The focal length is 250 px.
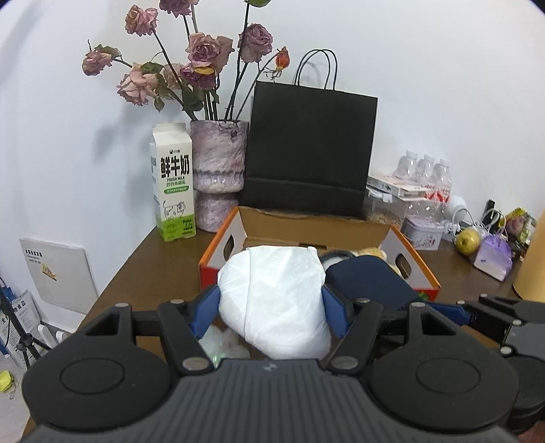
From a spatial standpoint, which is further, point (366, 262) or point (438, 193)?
point (438, 193)

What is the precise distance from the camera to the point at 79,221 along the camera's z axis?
651 mm

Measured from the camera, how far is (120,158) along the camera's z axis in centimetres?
58.5

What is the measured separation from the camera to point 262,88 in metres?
0.446

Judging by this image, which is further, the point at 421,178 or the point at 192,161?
the point at 421,178

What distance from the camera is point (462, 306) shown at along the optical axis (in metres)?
0.151

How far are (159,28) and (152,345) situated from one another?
0.689 m

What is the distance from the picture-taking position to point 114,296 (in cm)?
32.2

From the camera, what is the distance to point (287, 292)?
0.478ft

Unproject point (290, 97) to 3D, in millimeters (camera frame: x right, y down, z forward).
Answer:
(37, -252, 453)

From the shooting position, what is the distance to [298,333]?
128 mm

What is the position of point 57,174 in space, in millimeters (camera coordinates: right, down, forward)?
(-680, -166, 585)

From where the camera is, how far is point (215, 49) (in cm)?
31.7

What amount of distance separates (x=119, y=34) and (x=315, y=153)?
61.9 cm

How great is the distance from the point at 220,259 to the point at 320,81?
465 mm

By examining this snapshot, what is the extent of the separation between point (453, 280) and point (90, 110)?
0.997 meters

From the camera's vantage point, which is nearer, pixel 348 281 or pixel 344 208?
pixel 348 281

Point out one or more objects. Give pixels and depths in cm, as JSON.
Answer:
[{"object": "pear", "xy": [468, 240], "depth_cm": 50.8}, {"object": "black paper bag", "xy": [310, 150], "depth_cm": 48.9}, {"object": "milk carton", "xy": [174, 184], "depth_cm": 45.8}, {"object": "red cardboard box", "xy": [414, 262], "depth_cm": 37.1}]
